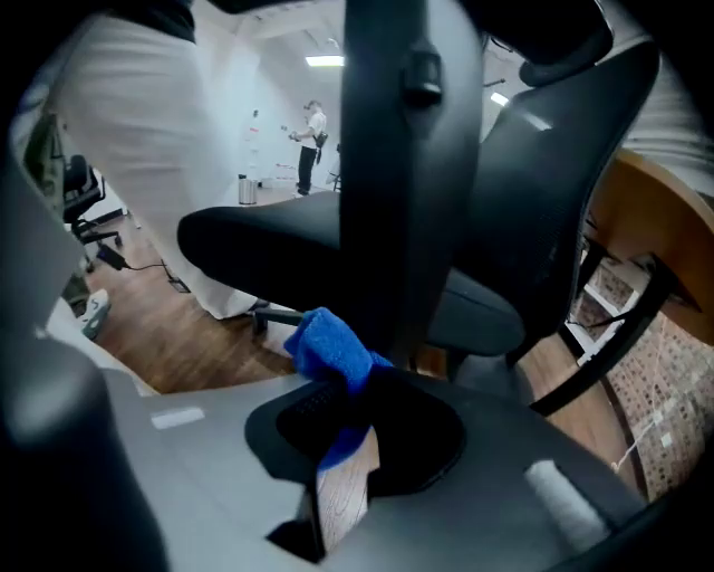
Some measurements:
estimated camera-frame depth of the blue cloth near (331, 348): 94 mm
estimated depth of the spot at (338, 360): 93 mm
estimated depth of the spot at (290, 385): 75 mm
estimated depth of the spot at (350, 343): 99 mm
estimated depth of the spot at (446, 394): 61 mm
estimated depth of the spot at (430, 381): 73 mm
